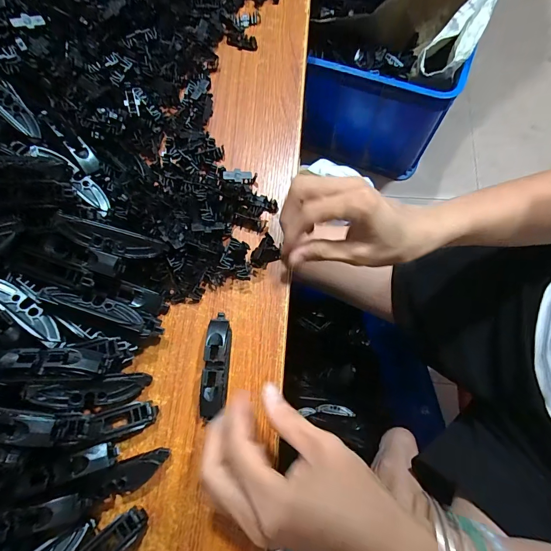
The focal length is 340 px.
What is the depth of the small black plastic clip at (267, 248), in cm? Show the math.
Opposite edges: (251, 266), (279, 247)
Actual span ≈ 2.9 cm
Apparent span = sqrt((279 - 251)^2 + (266 - 247)^2) = 34 px
Distance = focal length * actual span / apparent span = 340 * 2.9 / 34 = 29.0 cm
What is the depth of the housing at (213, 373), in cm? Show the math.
Opposite edges: (219, 312), (210, 420)
Actual span ≈ 8.5 cm
Apparent span = sqrt((219 - 210)^2 + (420 - 312)^2) = 108 px
Distance = focal length * actual span / apparent span = 340 * 8.5 / 108 = 26.8 cm
